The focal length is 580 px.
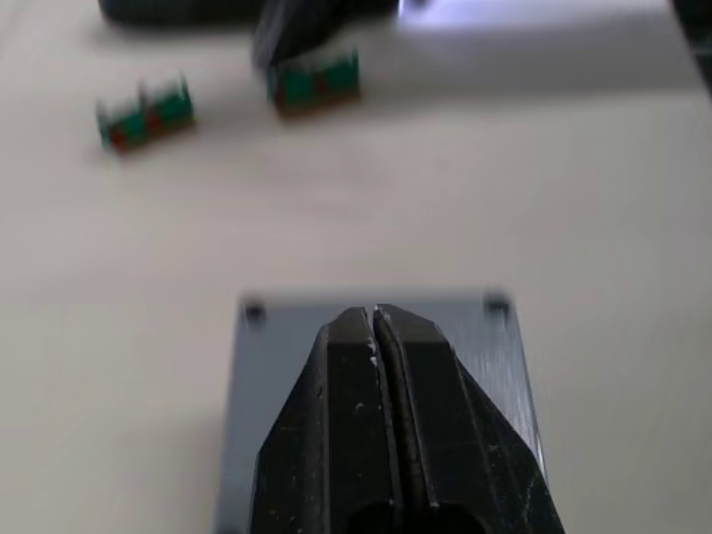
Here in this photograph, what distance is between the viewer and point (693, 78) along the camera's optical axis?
0.998 ft

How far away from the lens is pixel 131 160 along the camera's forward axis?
0.281 metres

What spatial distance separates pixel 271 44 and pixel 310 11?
2.7 cm

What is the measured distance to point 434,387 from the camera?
6.8cm

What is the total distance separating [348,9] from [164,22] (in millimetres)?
110

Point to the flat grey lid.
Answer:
(298, 341)

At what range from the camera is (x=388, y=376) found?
0.242 feet

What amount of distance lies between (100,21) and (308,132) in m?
0.172

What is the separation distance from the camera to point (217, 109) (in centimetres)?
29.9

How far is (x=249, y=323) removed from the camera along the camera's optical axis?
0.167 m

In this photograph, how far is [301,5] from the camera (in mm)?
289

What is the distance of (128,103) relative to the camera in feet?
0.999

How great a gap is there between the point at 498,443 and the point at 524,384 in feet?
0.299

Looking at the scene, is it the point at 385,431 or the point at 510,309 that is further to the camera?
the point at 510,309

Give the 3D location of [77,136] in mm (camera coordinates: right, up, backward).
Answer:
(-145, 68, -292)

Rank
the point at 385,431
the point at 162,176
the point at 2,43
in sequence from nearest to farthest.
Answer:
the point at 385,431 < the point at 162,176 < the point at 2,43

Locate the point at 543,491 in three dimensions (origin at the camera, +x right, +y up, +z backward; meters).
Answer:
(0.020, -0.024, -0.061)

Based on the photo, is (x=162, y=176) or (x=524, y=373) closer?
(x=524, y=373)
